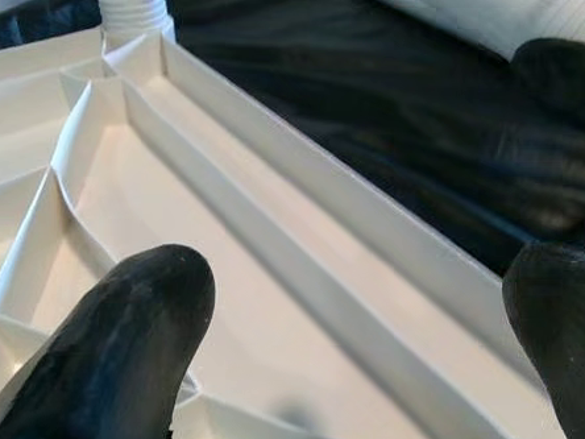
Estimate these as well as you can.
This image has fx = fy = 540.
Q1. In terms of depth, which comes first from the camera: the spot at (336, 365) or the spot at (69, 241)? Return JSON.
A1. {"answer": "spot at (336, 365)"}

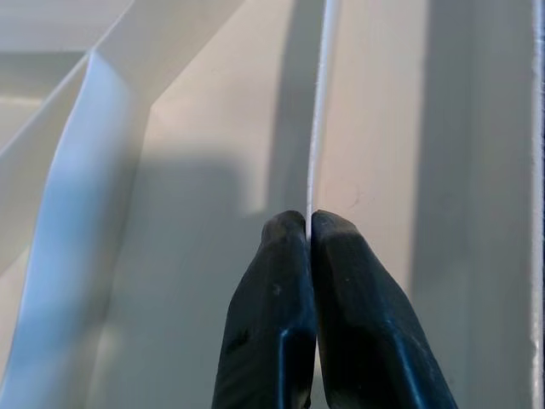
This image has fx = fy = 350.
Q2. In terms of depth, which comes first from the camera: the spot at (284, 249) or the spot at (229, 120)? Return JSON.
A2. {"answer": "spot at (284, 249)"}

